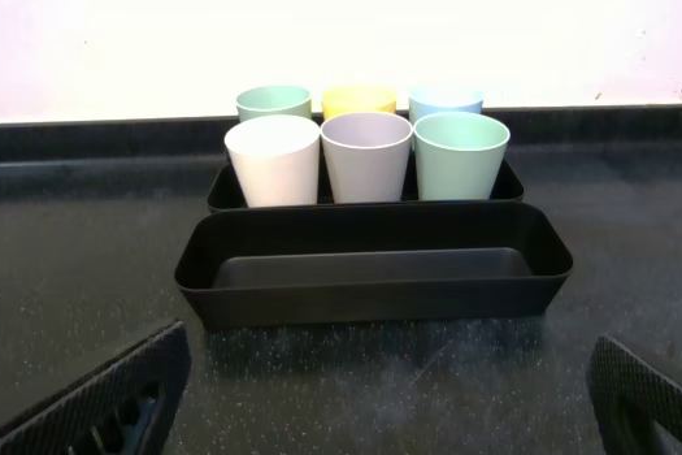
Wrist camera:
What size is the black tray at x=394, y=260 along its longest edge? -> About 10.4 inches
